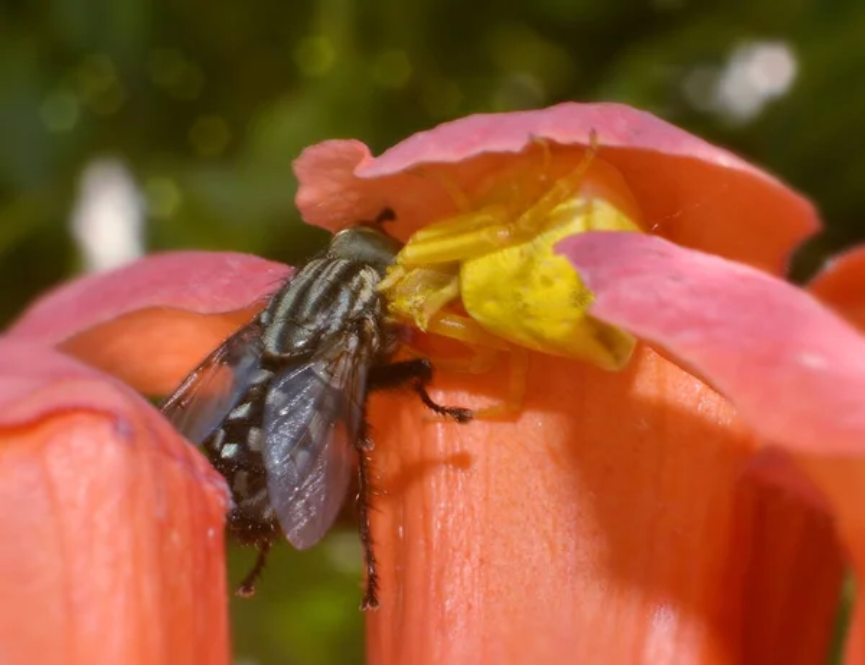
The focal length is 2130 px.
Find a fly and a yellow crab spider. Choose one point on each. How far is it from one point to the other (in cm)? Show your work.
Fly: at (303, 401), depth ≈ 7.7 cm
Yellow crab spider: at (516, 266), depth ≈ 7.0 cm
Offset across the image ≈ 0.9 cm
Depth offset = 7.7 - 7.0 = 0.7 cm
Distance = √(offset across the image² + depth offset²) = √(0.9² + 0.7²) = 1.1 cm
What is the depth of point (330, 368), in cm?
7.8
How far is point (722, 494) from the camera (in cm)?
7.0
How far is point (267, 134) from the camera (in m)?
0.115
